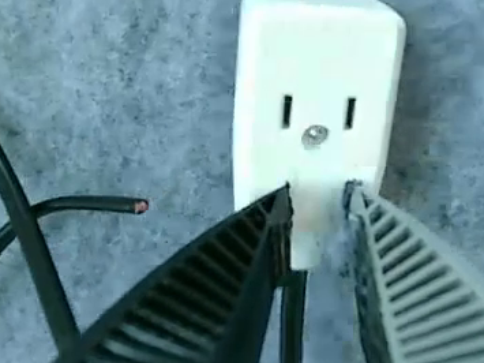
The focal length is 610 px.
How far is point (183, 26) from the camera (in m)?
0.109
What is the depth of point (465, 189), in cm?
11.3
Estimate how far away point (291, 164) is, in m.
0.113
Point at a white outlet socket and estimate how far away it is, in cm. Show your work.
Pixel: (319, 103)
Opposite edges: (232, 125), (388, 137)
Apparent size = sqrt((388 - 232)**2 + (137 - 125)**2) = 156 px
Physical size ~ 2.8 cm
Distance = focal length * physical size / apparent size = 610 * 2.8 / 156 = 10.9 cm
